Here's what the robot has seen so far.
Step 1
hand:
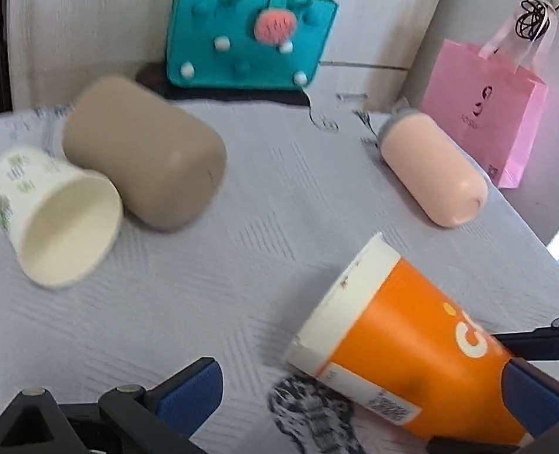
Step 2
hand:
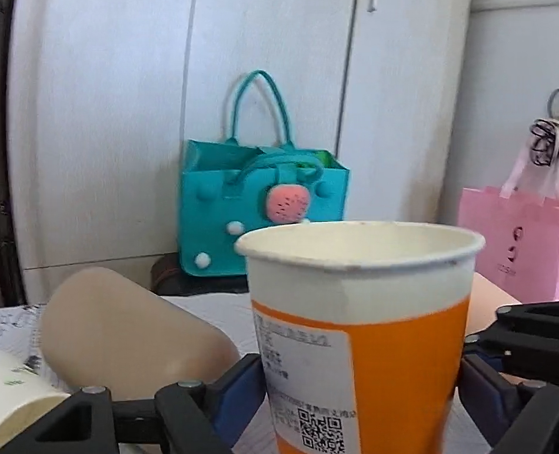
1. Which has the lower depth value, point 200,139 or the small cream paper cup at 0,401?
Closer: the small cream paper cup at 0,401
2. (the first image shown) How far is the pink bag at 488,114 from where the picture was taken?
33.0 inches.
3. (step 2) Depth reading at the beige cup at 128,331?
7.7 inches, roughly.
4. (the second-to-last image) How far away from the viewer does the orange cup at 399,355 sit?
7.0 inches or so.
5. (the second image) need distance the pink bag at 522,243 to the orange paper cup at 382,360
That's roughly 32.4 inches.
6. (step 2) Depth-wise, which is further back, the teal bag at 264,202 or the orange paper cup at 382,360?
Probably the teal bag.
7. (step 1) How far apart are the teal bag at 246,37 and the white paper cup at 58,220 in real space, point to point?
Close to 22.9 inches.
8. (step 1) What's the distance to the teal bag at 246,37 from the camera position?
Looks like 28.0 inches.
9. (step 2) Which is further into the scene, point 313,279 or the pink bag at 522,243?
The pink bag at 522,243 is farther.
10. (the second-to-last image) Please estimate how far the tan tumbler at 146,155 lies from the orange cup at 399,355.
It comes to 7.0 inches.
